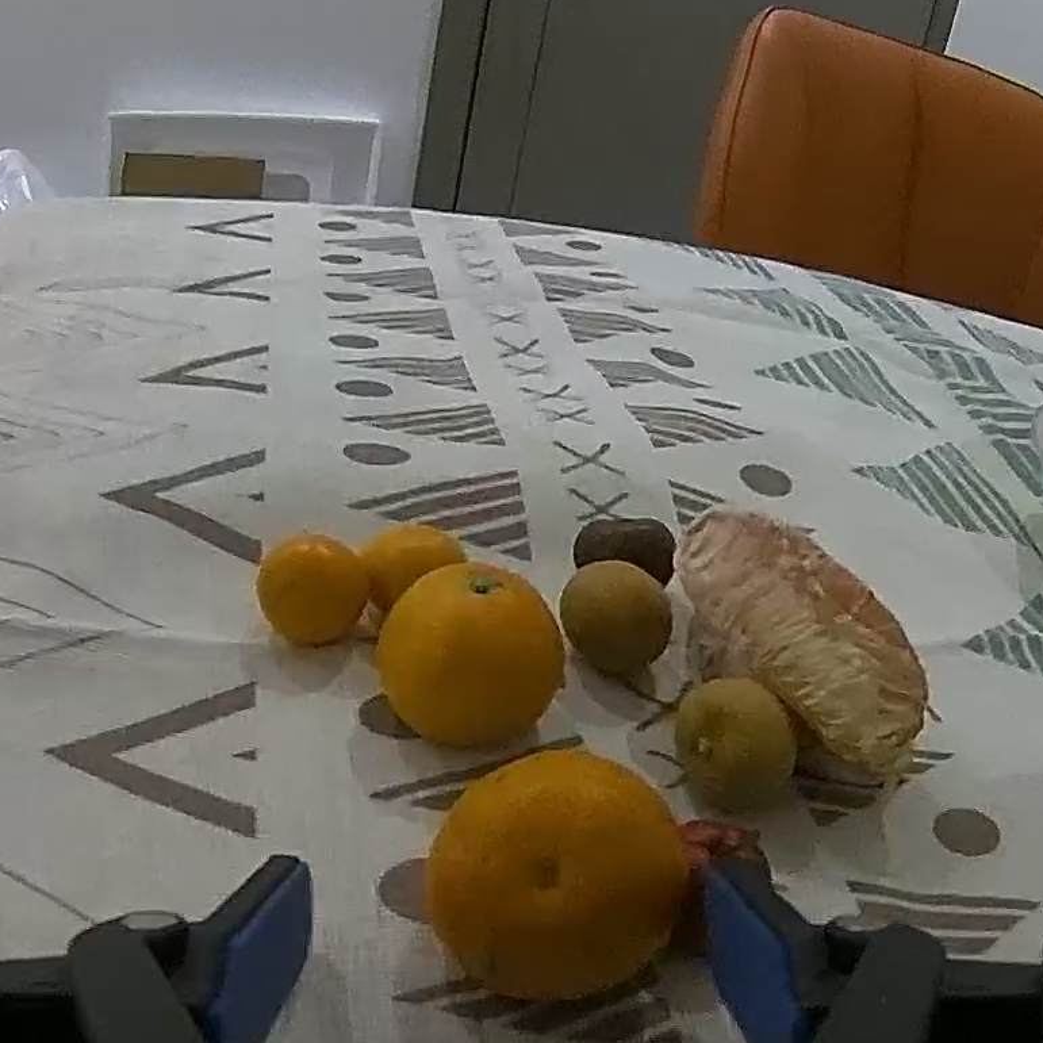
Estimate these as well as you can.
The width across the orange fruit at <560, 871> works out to 0.043 meters.
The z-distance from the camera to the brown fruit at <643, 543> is 0.252 meters.
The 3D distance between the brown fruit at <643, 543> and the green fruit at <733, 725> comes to 0.067 meters.
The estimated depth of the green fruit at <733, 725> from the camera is 0.201 meters.
